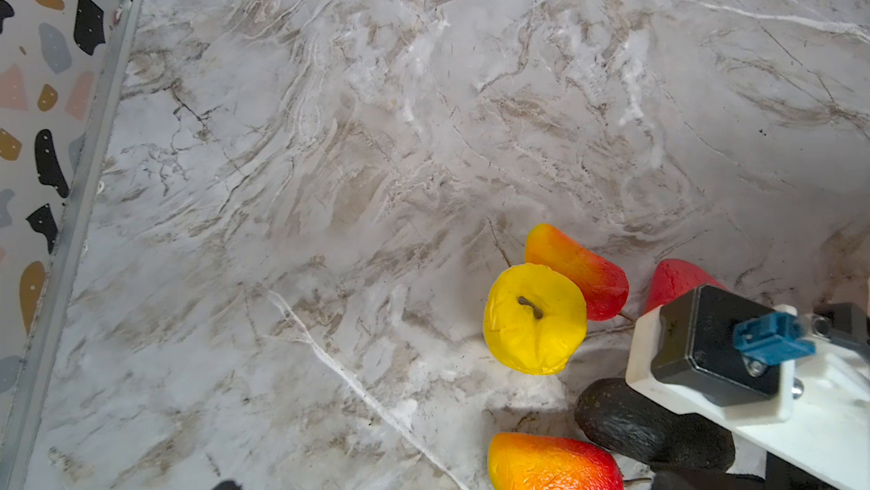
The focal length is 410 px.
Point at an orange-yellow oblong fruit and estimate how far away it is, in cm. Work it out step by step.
Position in the image: (556, 478)
Opposite edges: (488, 470), (623, 485)
Span in the image = √((623 - 488)² + (485 - 470)²) = 136 px
Actual span ≈ 8.0 cm
Distance = focal length × actual span / span in the image = 410 × 8.0 / 136 = 24.1 cm
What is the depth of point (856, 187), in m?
0.34
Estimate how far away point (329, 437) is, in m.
0.28
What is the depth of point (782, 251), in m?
0.33
